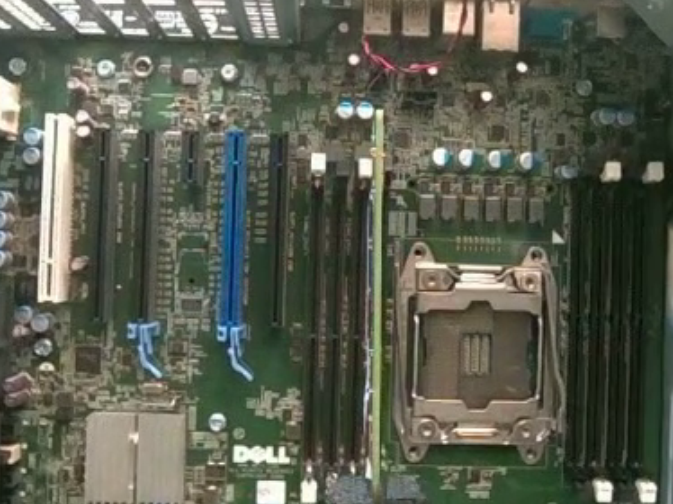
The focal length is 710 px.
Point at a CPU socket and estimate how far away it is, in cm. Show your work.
Position in the image: (477, 378)
Endpoints: (479, 265), (479, 443)
Span in the image = 443 - 265 = 178 px
True span ≈ 8.3 cm
Distance from the camera = focal length * true span / span in the image = 710 * 8.3 / 178 = 33.1 cm
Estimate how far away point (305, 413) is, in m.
0.332
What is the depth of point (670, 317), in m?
0.337
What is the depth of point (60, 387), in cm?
33.0
